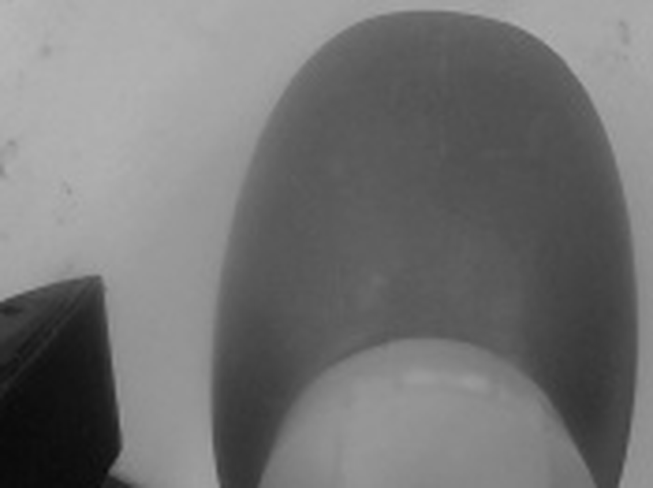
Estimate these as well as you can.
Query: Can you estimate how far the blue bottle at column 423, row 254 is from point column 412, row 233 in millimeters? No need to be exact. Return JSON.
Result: {"result_mm": 3}
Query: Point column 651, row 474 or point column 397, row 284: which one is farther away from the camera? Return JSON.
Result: {"result": "point column 651, row 474"}
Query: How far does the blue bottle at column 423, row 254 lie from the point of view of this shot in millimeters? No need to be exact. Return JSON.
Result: {"result_mm": 81}
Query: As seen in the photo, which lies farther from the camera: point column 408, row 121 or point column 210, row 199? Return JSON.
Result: {"result": "point column 210, row 199"}
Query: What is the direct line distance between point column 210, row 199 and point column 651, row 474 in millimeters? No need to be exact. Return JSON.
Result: {"result_mm": 171}
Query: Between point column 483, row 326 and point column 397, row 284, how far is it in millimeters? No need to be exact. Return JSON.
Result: {"result_mm": 9}
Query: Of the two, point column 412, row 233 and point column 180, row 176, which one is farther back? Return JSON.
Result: {"result": "point column 180, row 176"}
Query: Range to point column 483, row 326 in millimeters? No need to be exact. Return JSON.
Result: {"result_mm": 79}
